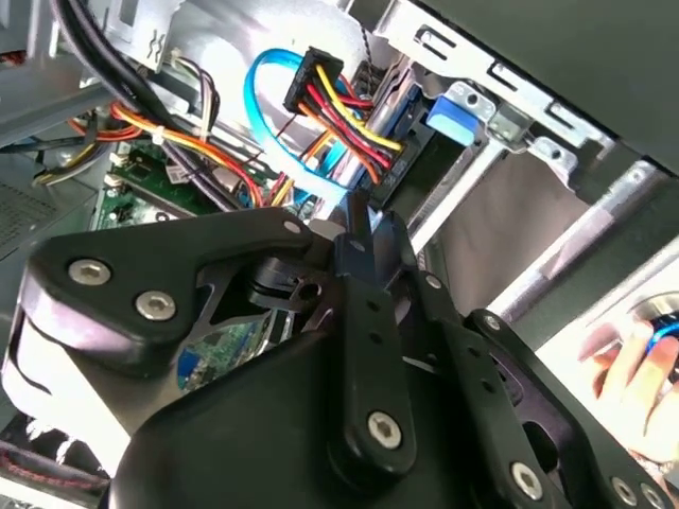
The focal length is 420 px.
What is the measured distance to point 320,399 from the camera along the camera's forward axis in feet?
0.242

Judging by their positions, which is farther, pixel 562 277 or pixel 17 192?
pixel 17 192

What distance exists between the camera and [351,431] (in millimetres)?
62

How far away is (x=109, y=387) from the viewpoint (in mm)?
67

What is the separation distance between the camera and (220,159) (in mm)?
232

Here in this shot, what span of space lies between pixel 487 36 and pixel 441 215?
0.069m

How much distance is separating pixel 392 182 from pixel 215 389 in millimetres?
109

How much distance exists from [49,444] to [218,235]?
1.080 feet

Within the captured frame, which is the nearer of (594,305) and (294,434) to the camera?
(294,434)

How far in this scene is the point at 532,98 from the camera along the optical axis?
0.125 m

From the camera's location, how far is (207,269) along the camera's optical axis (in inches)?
3.57

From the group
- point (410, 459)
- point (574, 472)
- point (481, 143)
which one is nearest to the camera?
point (410, 459)

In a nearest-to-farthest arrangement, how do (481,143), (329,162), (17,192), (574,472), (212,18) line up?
(574,472)
(481,143)
(329,162)
(212,18)
(17,192)

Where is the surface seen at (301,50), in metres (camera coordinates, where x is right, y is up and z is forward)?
(-0.025, 0.135, 0.279)

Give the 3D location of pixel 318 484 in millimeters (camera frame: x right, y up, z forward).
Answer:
(-3, -34, 61)

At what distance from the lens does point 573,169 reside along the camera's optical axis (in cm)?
14.4

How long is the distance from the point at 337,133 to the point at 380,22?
42 mm

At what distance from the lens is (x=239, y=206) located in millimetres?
262

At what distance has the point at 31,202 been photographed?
31.0cm

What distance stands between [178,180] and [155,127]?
89mm

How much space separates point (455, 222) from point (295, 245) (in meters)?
0.225

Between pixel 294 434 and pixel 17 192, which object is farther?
pixel 17 192

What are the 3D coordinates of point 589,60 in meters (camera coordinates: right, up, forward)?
(0.069, 0.052, 0.114)
